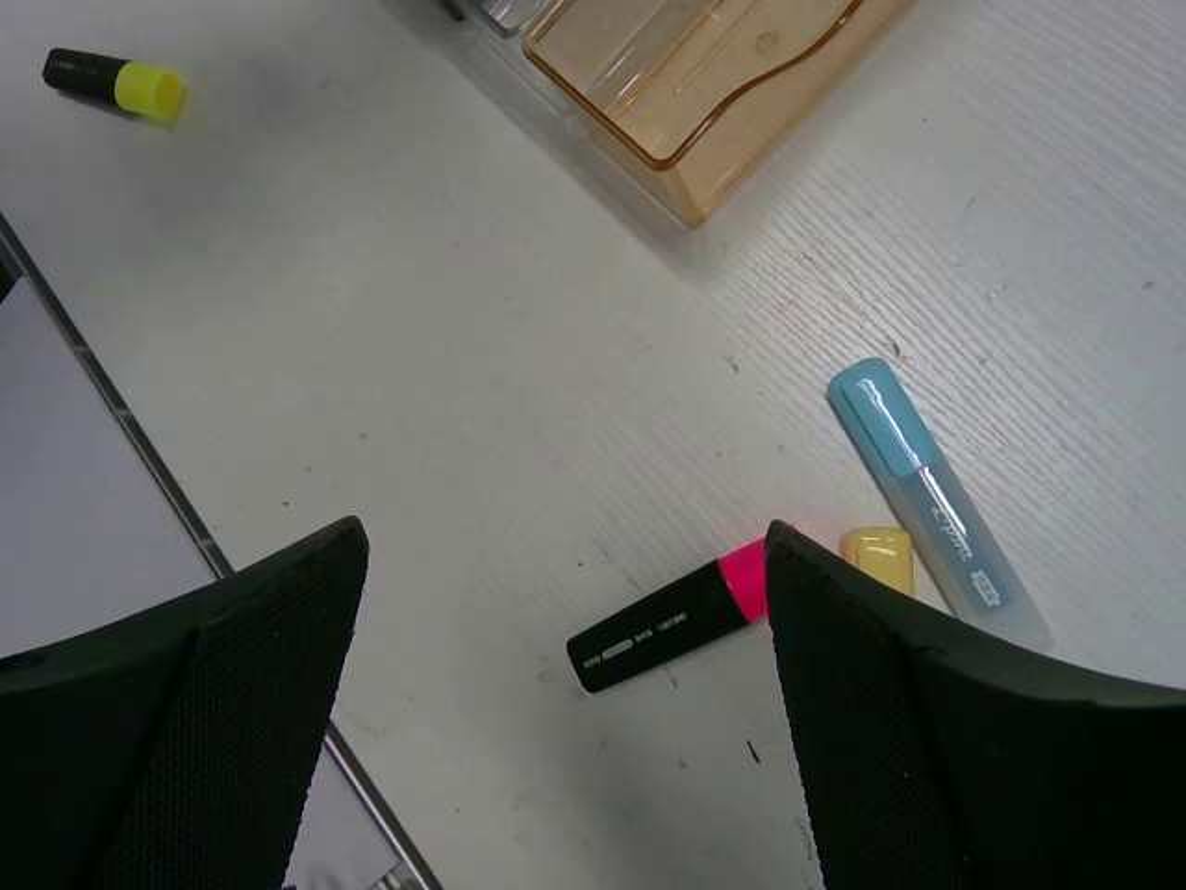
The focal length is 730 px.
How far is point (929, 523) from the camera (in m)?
0.255
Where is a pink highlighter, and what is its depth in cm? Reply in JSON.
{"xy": [714, 601], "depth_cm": 27.4}
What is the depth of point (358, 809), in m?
0.330
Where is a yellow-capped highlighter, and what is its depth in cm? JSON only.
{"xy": [879, 551], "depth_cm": 26.0}
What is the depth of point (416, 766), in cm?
32.5
